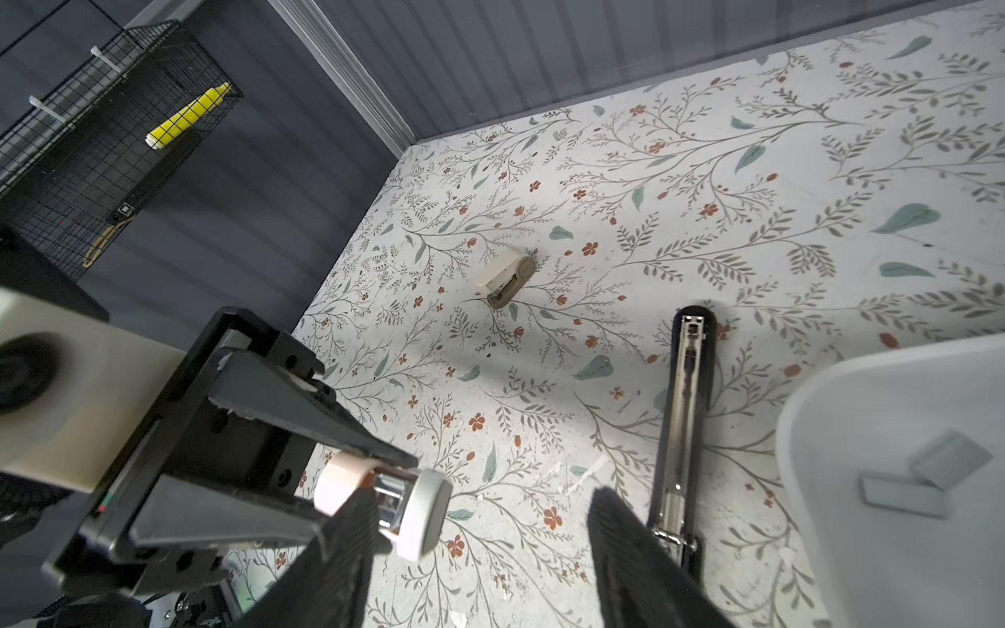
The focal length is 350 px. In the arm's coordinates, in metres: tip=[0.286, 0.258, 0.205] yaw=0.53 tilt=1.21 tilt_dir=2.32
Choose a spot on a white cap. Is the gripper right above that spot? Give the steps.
White cap: pixel (422, 511)
Where the gripper would land: (635, 564)
Gap right in the picture ≈ -0.028 m
Gap up in the picture ≈ 0.004 m
Picture right, in the arm's axes = (cos(yaw), sin(yaw)) = (cos(0.53), sin(0.53)) = (0.863, 0.506)
Picture up, in the arm's axes = (-sin(yaw), cos(yaw)) = (-0.506, 0.863)
Move = gap right × picture right + gap up × picture up = -0.028 × (0.863, 0.506) + 0.004 × (-0.506, 0.863) = (-0.026, -0.011) m
New position = tip + move = (0.286, 0.258) + (-0.026, -0.011) = (0.260, 0.247) m
Distance to move = √((-0.026)² + (-0.011)²) = 0.028 m
Lined up (within 0.02 m)? 0.028 ≥ 0.02, so no
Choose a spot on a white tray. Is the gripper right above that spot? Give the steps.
White tray: pixel (815, 435)
Where the gripper would land: (635, 564)
Gap right in the picture ≈ 0.111 m
Gap up in the picture ≈ 0.044 m
Picture right, in the arm's axes = (cos(yaw), sin(yaw)) = (cos(0.53), sin(0.53)) = (0.863, 0.506)
Picture up, in the arm's axes = (-sin(yaw), cos(yaw)) = (-0.506, 0.863)
Move = gap right × picture right + gap up × picture up = 0.111 × (0.863, 0.506) + 0.044 × (-0.506, 0.863) = (0.074, 0.094) m
New position = tip + move = (0.286, 0.258) + (0.074, 0.094) = (0.360, 0.352) m
Distance to move = √(0.074² + 0.094²) = 0.120 m
Lined up (within 0.02 m)? 0.120 ≥ 0.02, so no
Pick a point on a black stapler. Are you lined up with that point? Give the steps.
Black stapler: pixel (687, 414)
Where the gripper would land: (635, 564)
Gap right in the picture ≈ 0.058 m
Gap up in the picture ≈ 0.069 m
Picture right, in the arm's axes = (cos(yaw), sin(yaw)) = (cos(0.53), sin(0.53)) = (0.863, 0.506)
Picture up, in the arm's axes = (-sin(yaw), cos(yaw)) = (-0.506, 0.863)
Move = gap right × picture right + gap up × picture up = 0.058 × (0.863, 0.506) + 0.069 × (-0.506, 0.863) = (0.015, 0.089) m
New position = tip + move = (0.286, 0.258) + (0.015, 0.089) = (0.301, 0.347) m
Distance to move = √(0.015² + 0.089²) = 0.090 m
Lined up (within 0.02 m)? 0.090 ≥ 0.02, so no
